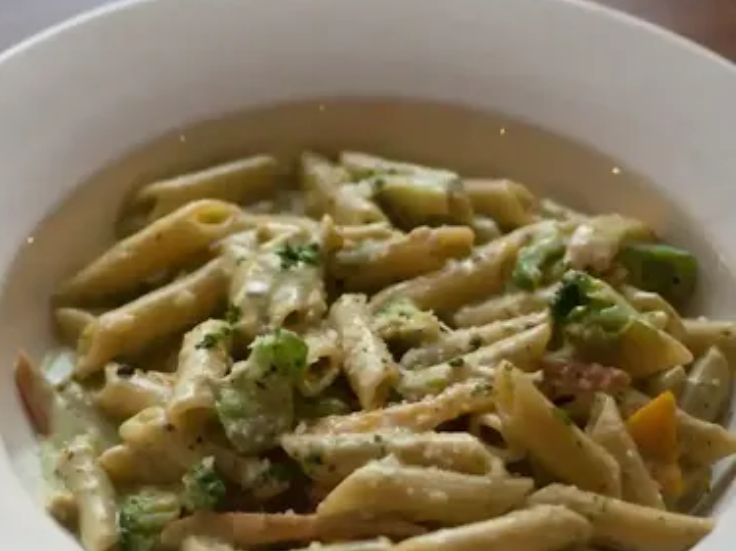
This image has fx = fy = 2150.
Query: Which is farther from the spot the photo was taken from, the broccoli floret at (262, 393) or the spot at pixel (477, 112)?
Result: spot at pixel (477, 112)
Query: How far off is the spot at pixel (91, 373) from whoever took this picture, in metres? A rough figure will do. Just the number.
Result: 0.51
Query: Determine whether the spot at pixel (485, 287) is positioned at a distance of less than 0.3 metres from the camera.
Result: Nope
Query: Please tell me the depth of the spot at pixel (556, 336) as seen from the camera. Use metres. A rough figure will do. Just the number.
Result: 0.50
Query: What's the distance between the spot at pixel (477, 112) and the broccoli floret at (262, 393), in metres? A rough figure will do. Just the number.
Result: 0.12
